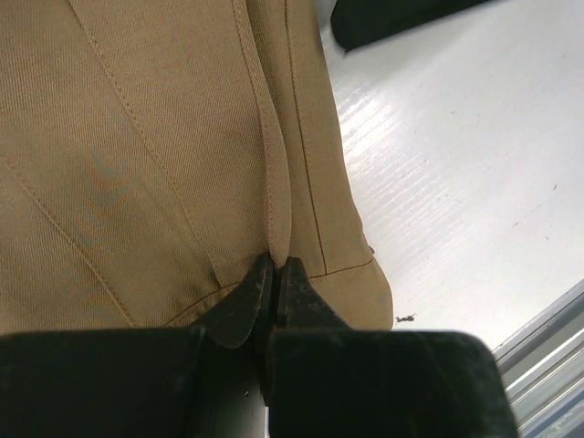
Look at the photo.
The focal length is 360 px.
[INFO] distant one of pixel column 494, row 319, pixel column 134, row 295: pixel column 494, row 319
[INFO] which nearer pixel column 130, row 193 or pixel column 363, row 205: pixel column 130, row 193
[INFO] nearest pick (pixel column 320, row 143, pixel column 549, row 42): pixel column 320, row 143
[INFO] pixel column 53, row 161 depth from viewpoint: 5.0 in
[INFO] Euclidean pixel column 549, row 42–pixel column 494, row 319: 6.3 in
